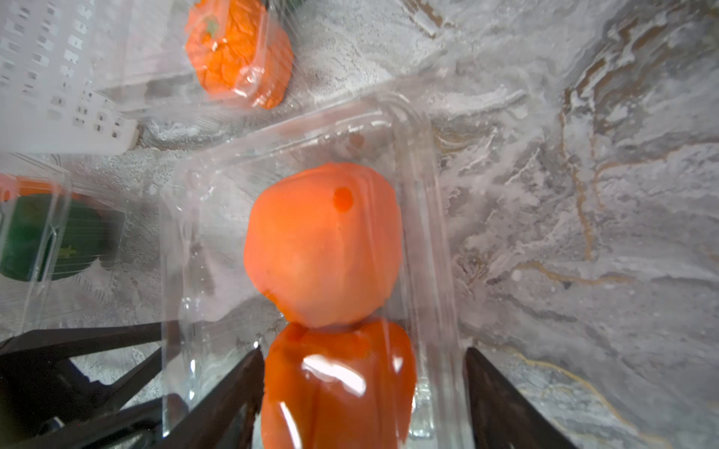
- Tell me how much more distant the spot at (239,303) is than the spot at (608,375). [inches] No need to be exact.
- Something like 3 inches.
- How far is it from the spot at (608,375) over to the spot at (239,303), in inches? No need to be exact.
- They're about 9 inches apart.
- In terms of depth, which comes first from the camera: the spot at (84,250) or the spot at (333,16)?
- Should be the spot at (333,16).
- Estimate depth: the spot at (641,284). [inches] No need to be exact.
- The spot at (641,284) sits about 4 inches away.
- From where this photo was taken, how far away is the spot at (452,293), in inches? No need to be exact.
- I'd say 6 inches.
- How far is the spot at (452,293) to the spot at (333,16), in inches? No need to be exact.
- About 8 inches.
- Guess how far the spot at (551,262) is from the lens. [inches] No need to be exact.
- The camera is 5 inches from the spot at (551,262).
